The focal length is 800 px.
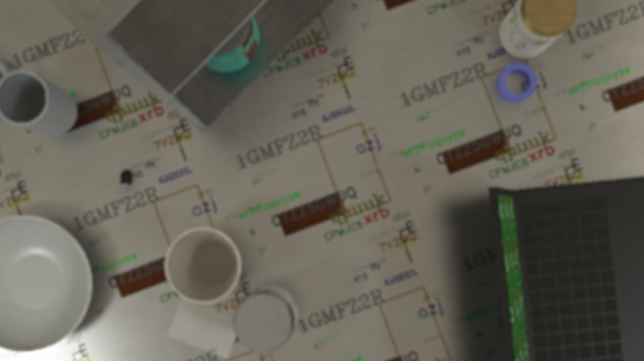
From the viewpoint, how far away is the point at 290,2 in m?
1.06

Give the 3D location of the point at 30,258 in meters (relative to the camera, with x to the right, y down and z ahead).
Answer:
(-0.386, 0.103, 1.049)

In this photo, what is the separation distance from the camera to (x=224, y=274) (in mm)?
1046

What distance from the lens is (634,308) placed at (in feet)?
3.38

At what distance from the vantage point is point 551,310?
1.03m

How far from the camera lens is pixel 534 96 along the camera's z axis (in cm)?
106.3

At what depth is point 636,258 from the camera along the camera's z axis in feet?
3.40

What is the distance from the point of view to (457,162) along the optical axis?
1058mm

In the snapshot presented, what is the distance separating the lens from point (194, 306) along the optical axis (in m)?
1.05

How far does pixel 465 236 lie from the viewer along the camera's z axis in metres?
1.05
